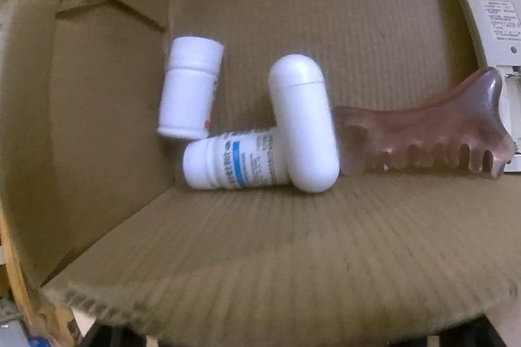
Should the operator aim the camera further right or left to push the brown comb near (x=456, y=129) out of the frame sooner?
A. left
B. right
A
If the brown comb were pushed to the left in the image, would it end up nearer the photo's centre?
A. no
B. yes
B
